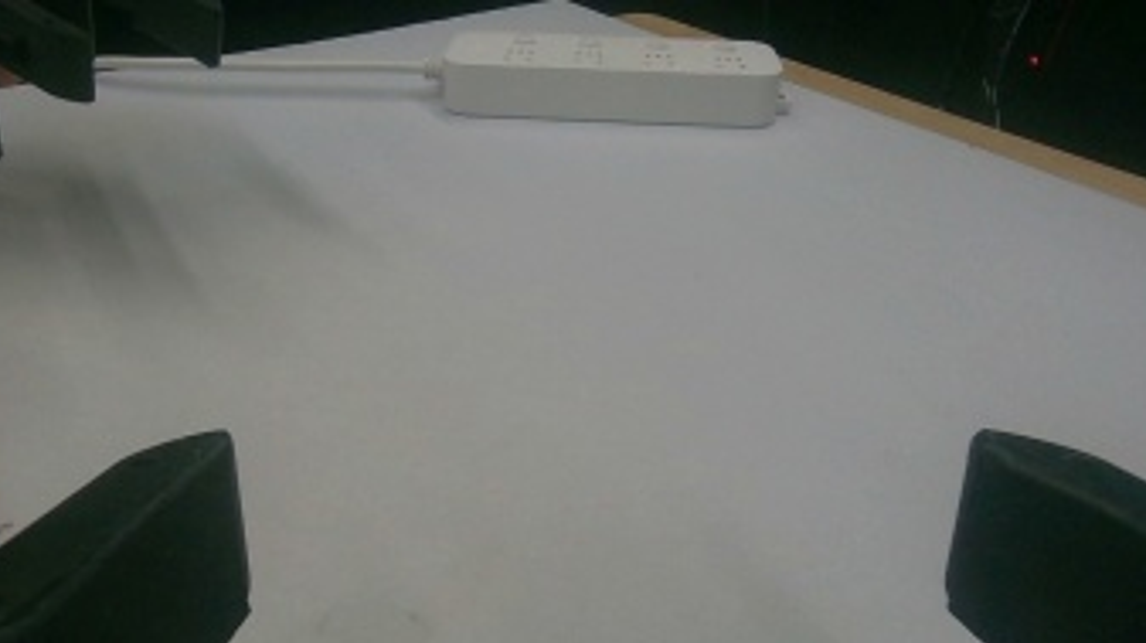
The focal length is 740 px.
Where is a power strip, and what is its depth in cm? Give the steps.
Location: (651, 79)
Endpoints: (443, 72), (776, 85)
Size in the image = √((776 - 443)² + (85 - 72)²) = 333 px
Real size ≈ 19.4 cm
Distance from the camera = focal length × real size / size in the image = 740 × 19.4 / 333 = 43.1 cm
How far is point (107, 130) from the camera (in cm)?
42.7
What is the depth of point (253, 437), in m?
0.239
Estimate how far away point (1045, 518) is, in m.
0.080
